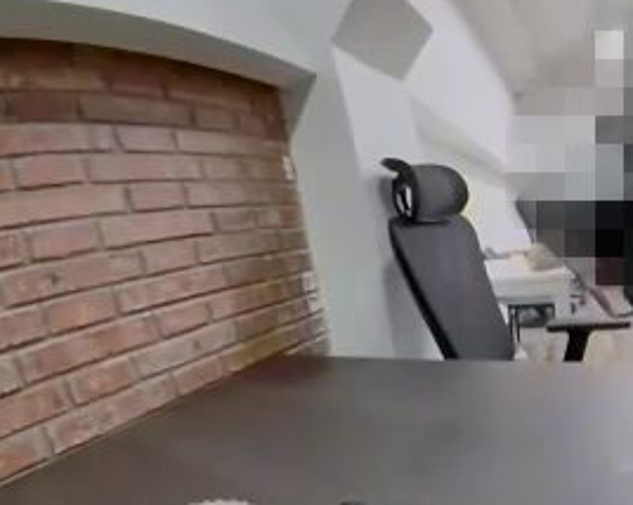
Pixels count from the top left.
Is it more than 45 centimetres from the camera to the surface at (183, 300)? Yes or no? yes
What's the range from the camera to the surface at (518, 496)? Approximately 23.3 centimetres.
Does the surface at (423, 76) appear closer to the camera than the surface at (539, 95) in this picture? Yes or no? yes
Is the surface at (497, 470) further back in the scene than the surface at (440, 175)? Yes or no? no
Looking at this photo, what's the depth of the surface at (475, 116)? Its depth is about 226.9 centimetres.
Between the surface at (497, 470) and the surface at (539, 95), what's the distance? ~497.8 centimetres
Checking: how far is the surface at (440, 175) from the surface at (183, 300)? I get 69.2 centimetres.
